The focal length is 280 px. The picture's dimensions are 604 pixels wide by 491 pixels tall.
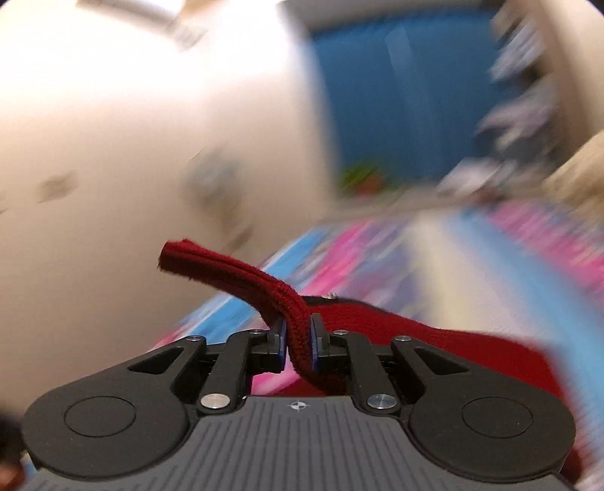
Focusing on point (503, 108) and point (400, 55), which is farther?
point (400, 55)

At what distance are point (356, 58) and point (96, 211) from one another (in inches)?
94.73

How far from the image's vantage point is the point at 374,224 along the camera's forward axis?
1.305 meters

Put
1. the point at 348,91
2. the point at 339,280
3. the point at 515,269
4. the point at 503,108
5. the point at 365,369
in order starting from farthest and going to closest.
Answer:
the point at 348,91
the point at 503,108
the point at 339,280
the point at 515,269
the point at 365,369

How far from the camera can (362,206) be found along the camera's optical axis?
191.3 cm

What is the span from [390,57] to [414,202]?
142.1cm

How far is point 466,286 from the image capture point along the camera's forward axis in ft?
1.793

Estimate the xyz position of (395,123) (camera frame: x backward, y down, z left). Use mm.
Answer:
(-2192, -1123, -833)

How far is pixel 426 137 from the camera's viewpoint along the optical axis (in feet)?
6.978

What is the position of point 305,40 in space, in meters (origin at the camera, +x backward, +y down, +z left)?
(-2.203, -2.065, -0.056)

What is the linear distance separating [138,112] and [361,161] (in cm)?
161.9

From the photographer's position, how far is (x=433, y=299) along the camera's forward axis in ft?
1.772

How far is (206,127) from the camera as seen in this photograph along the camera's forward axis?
2.023 m

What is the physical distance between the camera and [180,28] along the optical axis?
166.0 cm

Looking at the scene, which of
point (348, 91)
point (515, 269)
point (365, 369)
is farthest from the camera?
point (348, 91)

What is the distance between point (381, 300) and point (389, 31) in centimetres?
258.2

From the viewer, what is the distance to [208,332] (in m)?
0.605

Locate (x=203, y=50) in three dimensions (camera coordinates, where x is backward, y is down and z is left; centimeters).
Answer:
(-193.4, -178.1, 85.1)

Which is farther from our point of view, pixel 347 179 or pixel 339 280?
pixel 347 179

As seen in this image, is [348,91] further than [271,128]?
Yes

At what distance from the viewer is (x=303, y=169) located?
1964mm

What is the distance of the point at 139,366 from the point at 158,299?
1642 mm

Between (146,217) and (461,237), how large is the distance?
5.196ft
